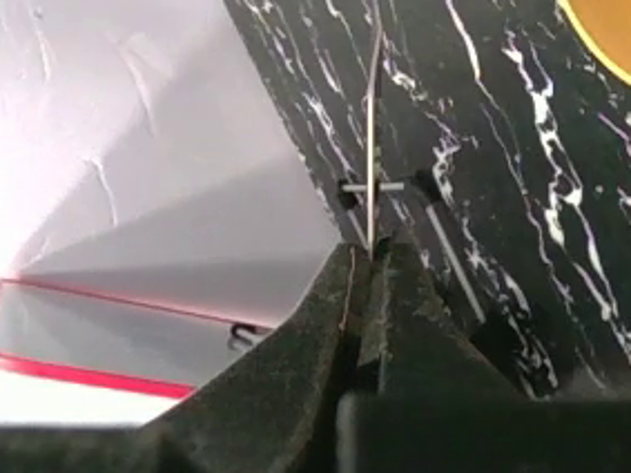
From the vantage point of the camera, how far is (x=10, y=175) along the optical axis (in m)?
0.771

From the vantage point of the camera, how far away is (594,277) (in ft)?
1.501

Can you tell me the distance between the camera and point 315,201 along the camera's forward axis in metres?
0.842

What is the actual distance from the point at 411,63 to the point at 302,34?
0.146m

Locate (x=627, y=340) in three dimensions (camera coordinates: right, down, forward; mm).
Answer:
(153, 51, 463)

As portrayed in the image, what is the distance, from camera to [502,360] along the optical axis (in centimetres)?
60.3

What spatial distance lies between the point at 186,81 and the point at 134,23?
2.42 inches

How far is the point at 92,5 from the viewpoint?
77.6 cm

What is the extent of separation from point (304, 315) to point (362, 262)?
2.2 cm

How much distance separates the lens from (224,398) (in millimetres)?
88

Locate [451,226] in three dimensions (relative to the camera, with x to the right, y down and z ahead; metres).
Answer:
(0.083, -0.006, 0.583)

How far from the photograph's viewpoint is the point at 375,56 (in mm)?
545

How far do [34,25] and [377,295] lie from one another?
705mm

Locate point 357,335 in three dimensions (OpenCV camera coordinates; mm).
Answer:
(5, 10, 104)

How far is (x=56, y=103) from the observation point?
2.546 feet

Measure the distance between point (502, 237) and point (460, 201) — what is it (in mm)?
39

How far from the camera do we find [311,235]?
0.857 meters

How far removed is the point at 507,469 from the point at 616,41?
277mm
